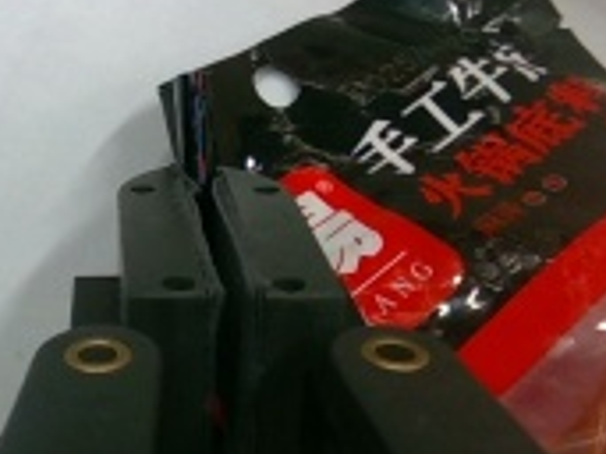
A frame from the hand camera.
What depth does the camera see the surface at (x=334, y=328) at? Roughly is fine.
The surface at (x=334, y=328) sits about 7 centimeters away.
Not the pixel distance, the real one: how far is the surface at (x=373, y=26) from the surface at (x=196, y=175)? Roughly is fine.
My estimate is 5 centimeters.
Does the surface at (x=373, y=26) fall at a range of less than 6 centimeters from the camera?
no
